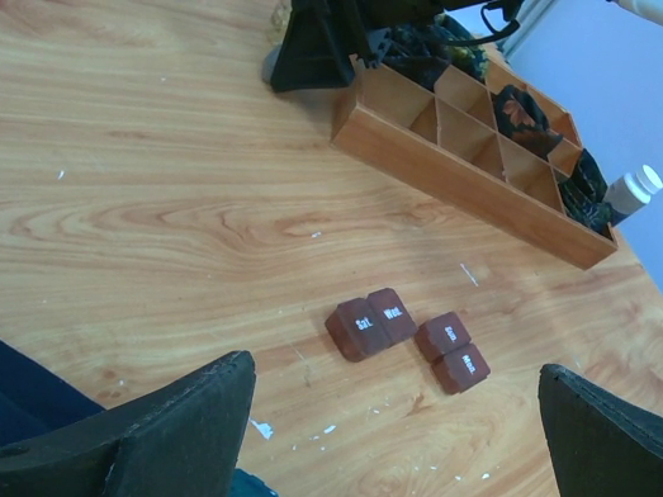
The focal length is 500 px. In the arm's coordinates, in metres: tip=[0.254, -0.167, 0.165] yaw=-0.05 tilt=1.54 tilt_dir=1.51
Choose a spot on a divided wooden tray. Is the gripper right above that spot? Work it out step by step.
Divided wooden tray: at (435, 140)
Going straight down, the gripper lands at: (250, 489)
Error right in the picture: about 0.096 m
Error up in the picture: about 0.335 m
Picture right, in the arm's axes = (cos(yaw), sin(yaw)) = (cos(-0.05), sin(-0.05)) = (0.999, -0.050)
Picture up, in the arm's axes = (-sin(yaw), cos(yaw)) = (0.050, 0.999)
Move = error right * picture right + error up * picture up = 0.096 * (0.999, -0.050) + 0.335 * (0.050, 0.999) = (0.113, 0.330) m
Goal = tip + move = (0.254, -0.167) + (0.113, 0.330) = (0.367, 0.163) m
Distance to move = sqrt(0.113^2 + 0.330^2) = 0.349 m
Lined up (within 0.02 m)? 0.349 >= 0.02, so no
